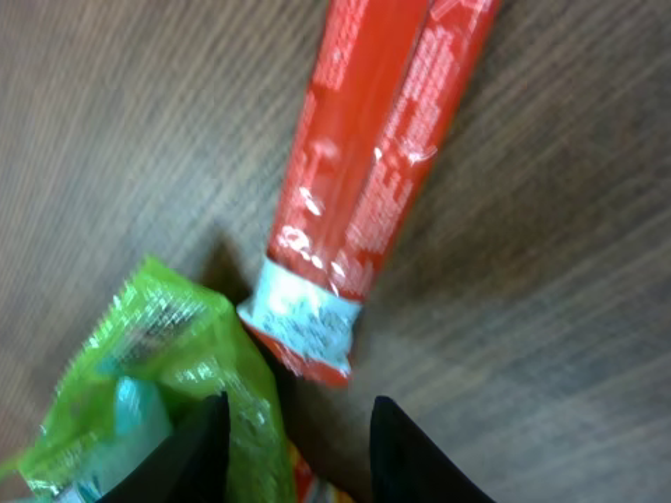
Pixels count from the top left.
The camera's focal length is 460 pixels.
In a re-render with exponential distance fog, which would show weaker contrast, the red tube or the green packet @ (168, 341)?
The green packet.
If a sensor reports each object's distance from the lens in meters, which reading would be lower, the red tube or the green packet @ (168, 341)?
The red tube.
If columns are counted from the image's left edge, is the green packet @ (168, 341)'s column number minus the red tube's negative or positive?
Negative.
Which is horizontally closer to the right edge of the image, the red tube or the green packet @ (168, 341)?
The red tube.
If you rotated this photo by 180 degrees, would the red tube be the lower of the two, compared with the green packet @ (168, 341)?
Yes.
